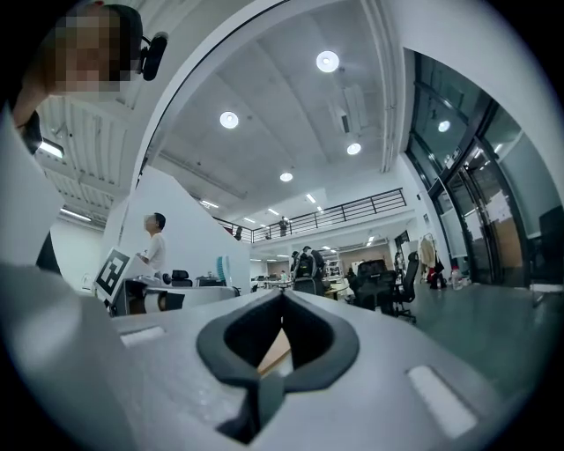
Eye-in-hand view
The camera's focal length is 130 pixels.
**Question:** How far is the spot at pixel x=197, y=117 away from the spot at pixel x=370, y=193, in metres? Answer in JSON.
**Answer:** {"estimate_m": 7.53}

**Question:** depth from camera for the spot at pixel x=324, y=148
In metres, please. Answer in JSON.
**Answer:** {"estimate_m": 5.32}

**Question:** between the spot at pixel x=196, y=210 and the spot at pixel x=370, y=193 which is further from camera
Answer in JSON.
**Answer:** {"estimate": "spot at pixel x=370, y=193"}

